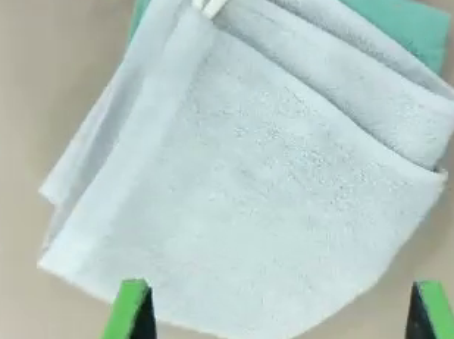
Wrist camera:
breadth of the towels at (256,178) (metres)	0.174
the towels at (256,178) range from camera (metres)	0.263
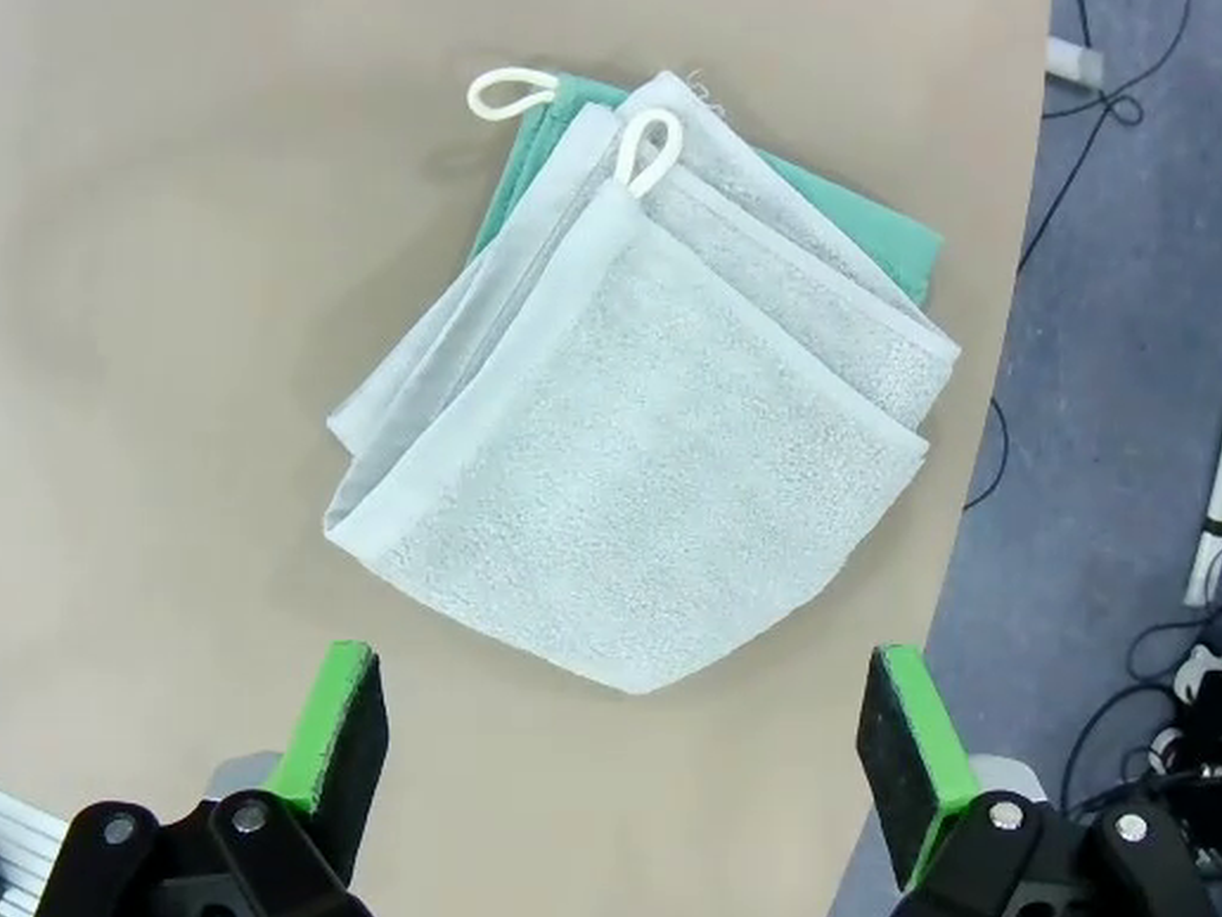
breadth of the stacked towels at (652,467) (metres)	0.182
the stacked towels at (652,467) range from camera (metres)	0.303
